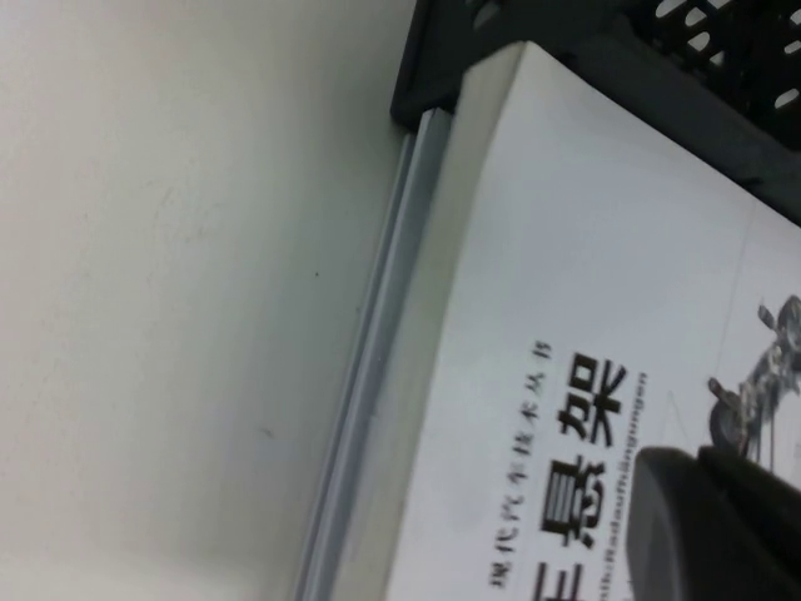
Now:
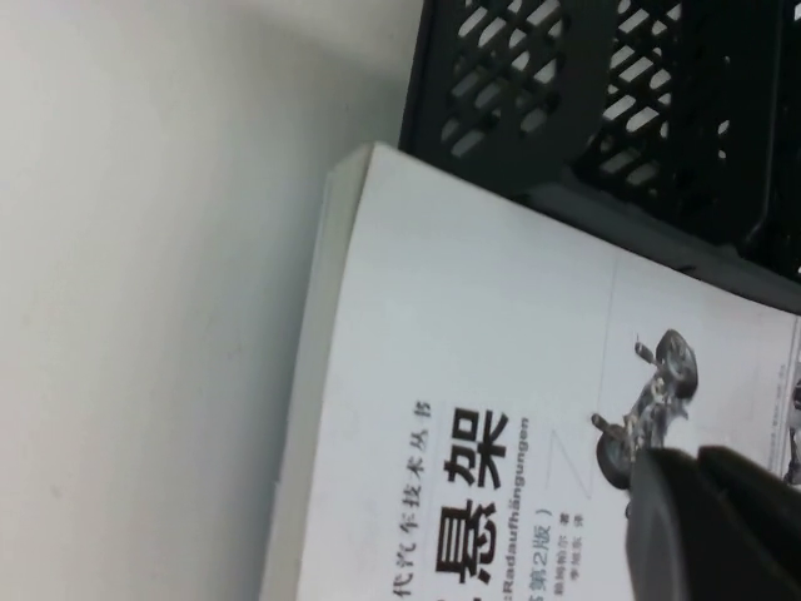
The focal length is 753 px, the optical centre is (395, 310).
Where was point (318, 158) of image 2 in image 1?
[320, 38]
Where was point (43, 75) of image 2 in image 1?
out of view
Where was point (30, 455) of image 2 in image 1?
out of view
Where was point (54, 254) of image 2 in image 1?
out of view
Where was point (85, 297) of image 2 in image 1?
[26, 165]
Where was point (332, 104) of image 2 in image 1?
out of view
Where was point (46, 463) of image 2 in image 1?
out of view
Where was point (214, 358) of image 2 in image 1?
[180, 257]
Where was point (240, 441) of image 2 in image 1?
[205, 356]
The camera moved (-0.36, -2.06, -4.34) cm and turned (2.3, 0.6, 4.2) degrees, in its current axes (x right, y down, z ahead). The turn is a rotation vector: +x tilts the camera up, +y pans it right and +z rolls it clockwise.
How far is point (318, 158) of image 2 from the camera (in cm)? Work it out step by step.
Match in image 1: (320, 38)
Lens distortion: small
With the camera's turn undone = (320, 38) rotated by (-2.3, -0.6, -4.2) degrees = (295, 78)
Disparity in y = 78 - 158 = -80 px
Pixels from centre = 78 - 310 = -232 px
Depth = (focal length * move down - pixels from centre * move ahead) / disparity = (753 * (-2.06) - (-232) * (-4.34)) / (-80) = (-1551.18 - 1006.88) / (-80) = -2558.06 / (-80) = 32.0 cm
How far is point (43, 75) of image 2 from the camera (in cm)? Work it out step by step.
Match in image 1: out of view, so can't triangulate
Depth ~ 26.5 cm
